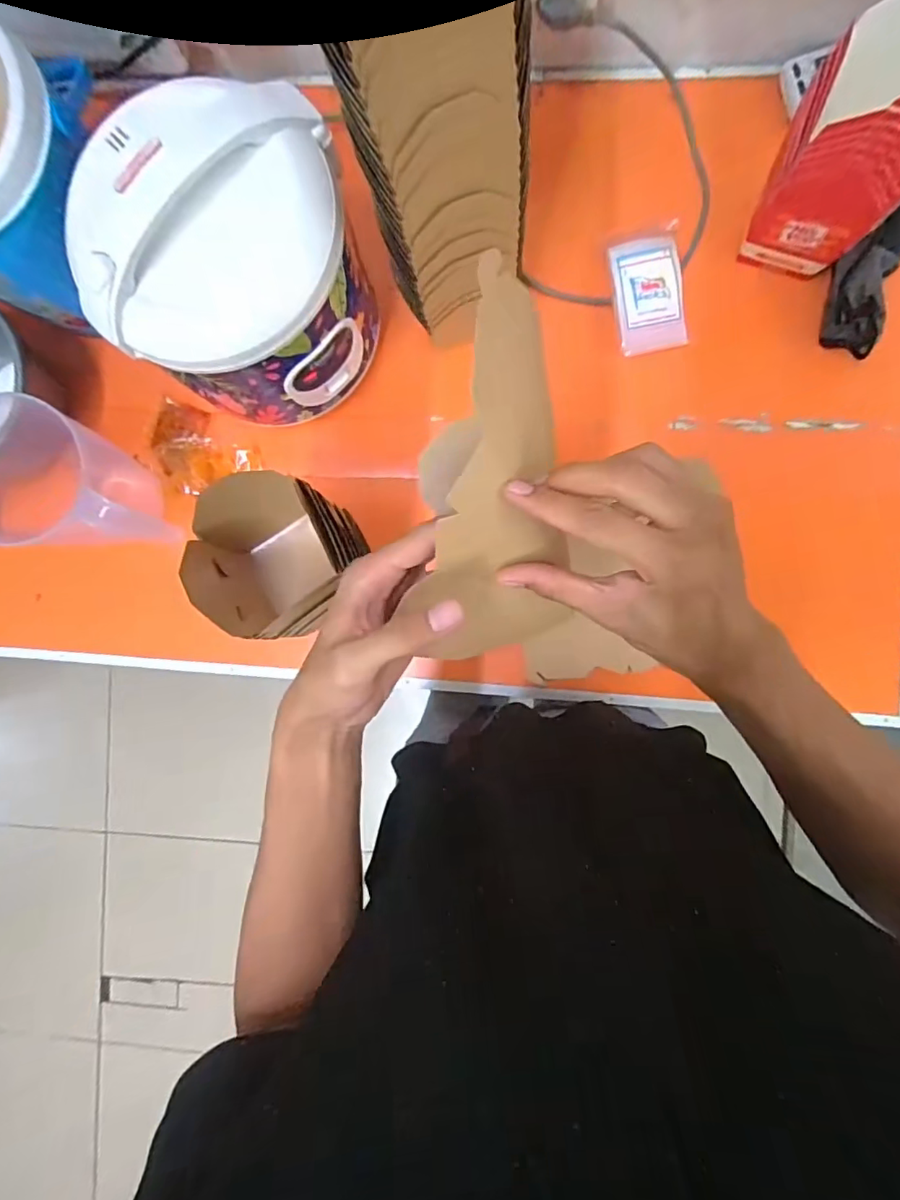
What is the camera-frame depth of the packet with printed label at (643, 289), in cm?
63.7
